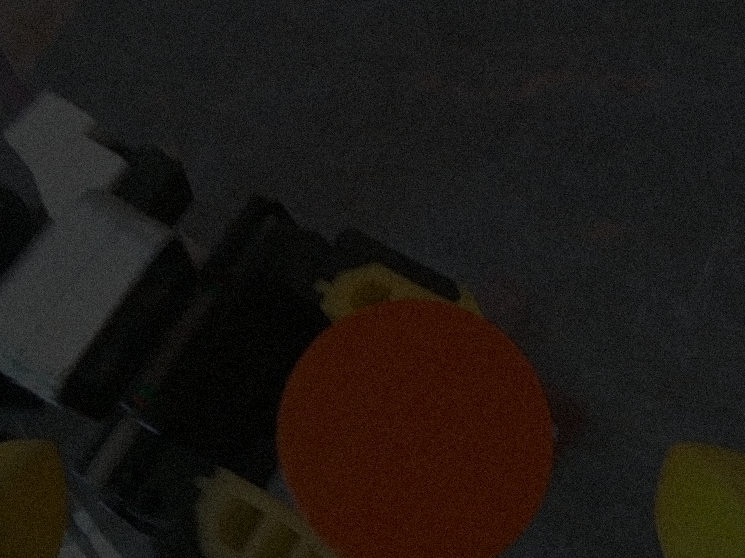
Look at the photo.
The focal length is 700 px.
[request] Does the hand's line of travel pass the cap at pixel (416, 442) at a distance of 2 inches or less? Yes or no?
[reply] yes
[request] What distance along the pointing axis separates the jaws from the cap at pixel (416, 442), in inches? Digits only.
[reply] 1.0
